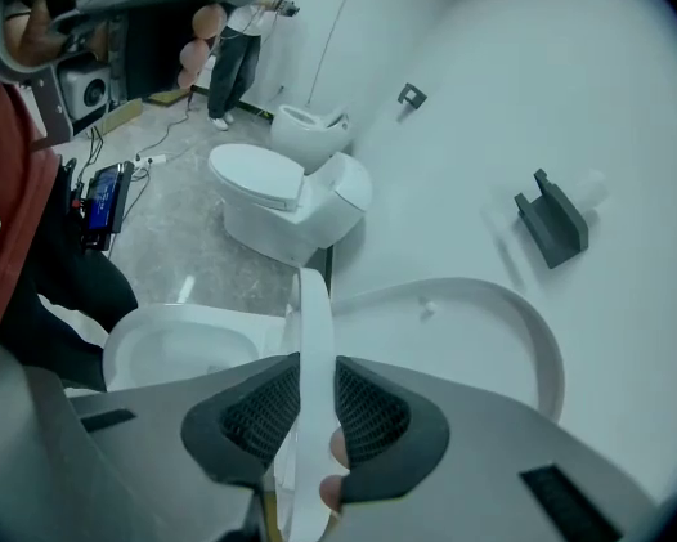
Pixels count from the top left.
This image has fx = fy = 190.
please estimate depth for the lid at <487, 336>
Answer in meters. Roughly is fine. Approximately 0.25m
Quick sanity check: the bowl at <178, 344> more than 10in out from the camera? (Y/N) Y
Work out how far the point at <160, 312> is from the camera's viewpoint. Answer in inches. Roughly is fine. Approximately 14in
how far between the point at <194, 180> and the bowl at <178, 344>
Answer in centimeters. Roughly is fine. Approximately 99cm
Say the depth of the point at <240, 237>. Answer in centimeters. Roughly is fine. Approximately 96cm
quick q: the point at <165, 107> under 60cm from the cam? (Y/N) N
